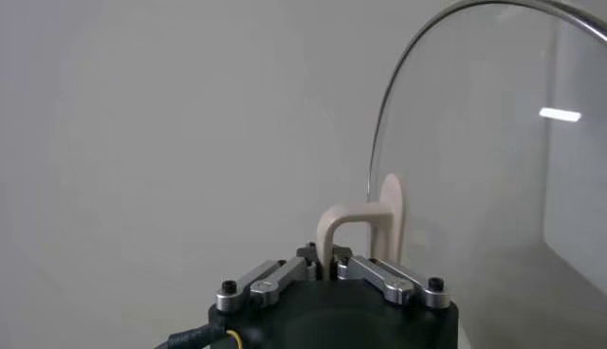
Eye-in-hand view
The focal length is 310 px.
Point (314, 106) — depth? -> 0.575 m or so.
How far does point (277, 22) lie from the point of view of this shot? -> It's about 0.543 m away.
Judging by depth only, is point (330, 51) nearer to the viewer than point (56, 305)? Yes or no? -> yes
